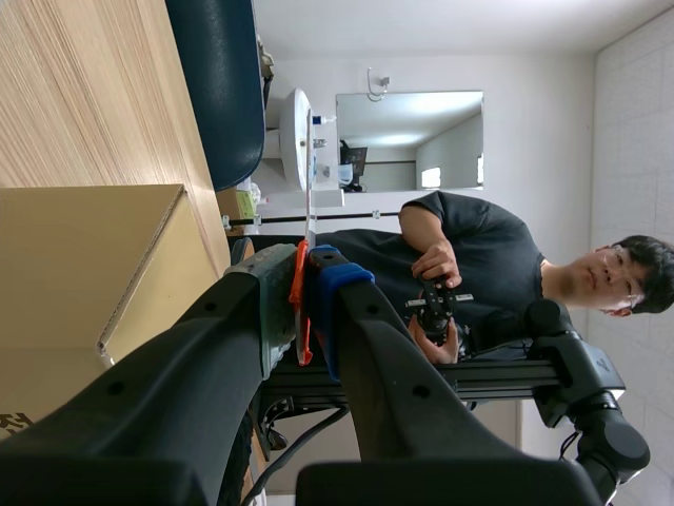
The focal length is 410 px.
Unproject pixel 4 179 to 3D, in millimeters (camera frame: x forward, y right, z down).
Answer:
(217, -181, -38)

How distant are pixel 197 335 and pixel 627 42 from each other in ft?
9.496

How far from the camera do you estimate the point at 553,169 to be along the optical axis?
257.7 cm

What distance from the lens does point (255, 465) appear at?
77.8cm

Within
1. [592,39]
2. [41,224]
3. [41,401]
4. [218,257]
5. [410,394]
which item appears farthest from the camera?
[592,39]

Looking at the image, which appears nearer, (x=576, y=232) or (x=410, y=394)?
(x=410, y=394)

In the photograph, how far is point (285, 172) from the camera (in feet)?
7.759

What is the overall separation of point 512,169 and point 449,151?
1.695 ft

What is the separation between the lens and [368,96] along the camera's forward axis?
2.606 m

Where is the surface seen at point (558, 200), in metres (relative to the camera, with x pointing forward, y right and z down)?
(2.596, 1.368, -0.317)

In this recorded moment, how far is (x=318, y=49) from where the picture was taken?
96.65 inches

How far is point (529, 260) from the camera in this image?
3.586ft

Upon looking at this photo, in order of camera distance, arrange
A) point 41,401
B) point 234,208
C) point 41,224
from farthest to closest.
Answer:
point 234,208
point 41,224
point 41,401

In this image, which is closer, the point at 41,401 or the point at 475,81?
the point at 41,401

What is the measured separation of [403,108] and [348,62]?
45.7cm

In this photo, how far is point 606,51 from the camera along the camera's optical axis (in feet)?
7.823

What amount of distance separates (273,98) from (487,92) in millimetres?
1345

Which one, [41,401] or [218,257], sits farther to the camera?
[218,257]

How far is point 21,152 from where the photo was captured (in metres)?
0.229

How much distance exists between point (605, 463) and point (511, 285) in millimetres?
444

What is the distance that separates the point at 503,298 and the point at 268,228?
131.1 cm

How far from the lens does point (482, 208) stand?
1.092m

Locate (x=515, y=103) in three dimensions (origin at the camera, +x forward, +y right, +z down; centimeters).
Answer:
(254.7, 107.4, -91.6)
